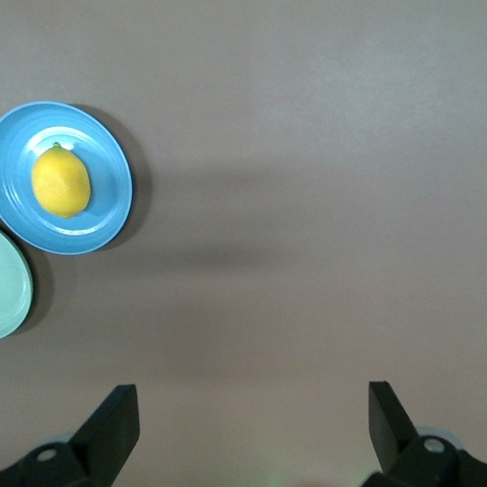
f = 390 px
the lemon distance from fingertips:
0.422m
